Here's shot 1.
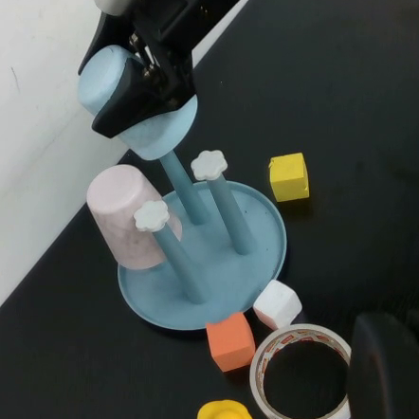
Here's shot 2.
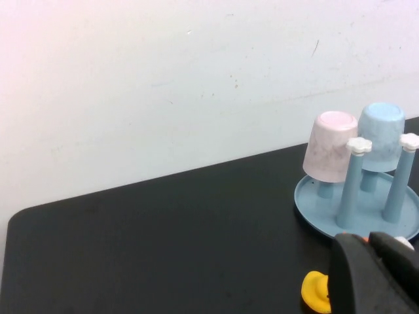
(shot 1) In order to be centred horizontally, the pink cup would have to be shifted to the right.
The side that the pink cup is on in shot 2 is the right.
